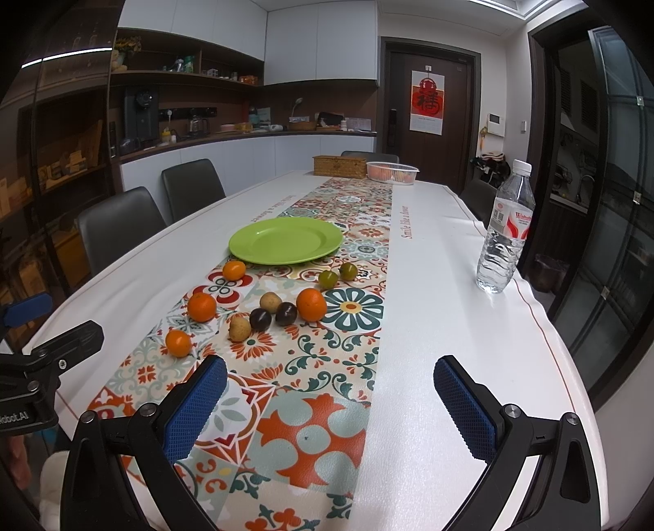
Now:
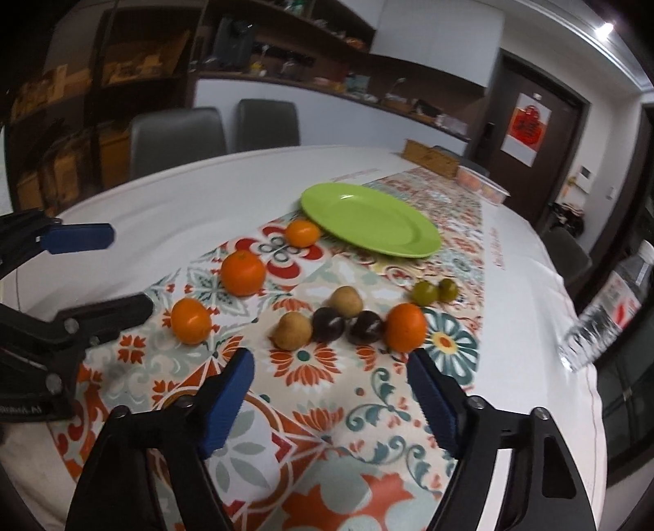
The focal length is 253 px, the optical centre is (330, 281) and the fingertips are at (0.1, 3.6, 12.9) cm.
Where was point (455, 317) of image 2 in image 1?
[360, 288]
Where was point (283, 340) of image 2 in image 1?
[234, 336]
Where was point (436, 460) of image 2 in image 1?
[356, 380]
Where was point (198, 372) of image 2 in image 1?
[191, 371]
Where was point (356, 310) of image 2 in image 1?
[276, 304]
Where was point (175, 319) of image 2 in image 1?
[168, 345]
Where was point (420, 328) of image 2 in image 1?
[319, 301]
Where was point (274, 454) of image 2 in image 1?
[245, 400]
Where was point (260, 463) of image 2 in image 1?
[239, 408]
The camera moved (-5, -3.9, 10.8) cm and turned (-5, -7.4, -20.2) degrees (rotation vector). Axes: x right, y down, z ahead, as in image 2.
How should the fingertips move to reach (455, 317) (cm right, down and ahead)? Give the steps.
Same point in image 1: (360, 288)
Lens distortion: too large to triangulate
Estimated depth ≈ 25.7 cm
Right of the camera ≈ 14.0 cm
Down from the camera ≈ 4.1 cm
Offset = (right, down, depth) - fingertips = (14.0, 4.1, 25.7) - (0.1, 3.6, 12.9) = (13.9, 0.5, 12.8) cm
Would closing now pinch that exact spot? no
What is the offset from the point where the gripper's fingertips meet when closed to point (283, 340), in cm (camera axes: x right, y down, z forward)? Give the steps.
Same point in image 1: (234, 336)
Lens distortion: small
Corrected for the turn = (234, 336) rotated by (5, 7.4, 20.2) degrees = (261, 283)
Parallax in y = 283 - 340 = -57 px
Pixels from centre = 283 - 281 = 2 px
Depth = (focal length × move down - pixels from centre × move ahead) / parallax = (253 × (-3.9) - 2 × 10.8) / (-57) = (-986.7 - 21.6) / (-57) = -1008.3 / (-57) = 17.7 cm
Right of the camera ≈ -3.5 cm
Down from the camera ≈ 4.3 cm
Offset = (right, down, depth) - fingertips = (-3.5, 4.3, 17.7) - (0.1, 3.6, 12.9) = (-3.6, 0.7, 4.8) cm
Would closing now pinch that exact spot? no
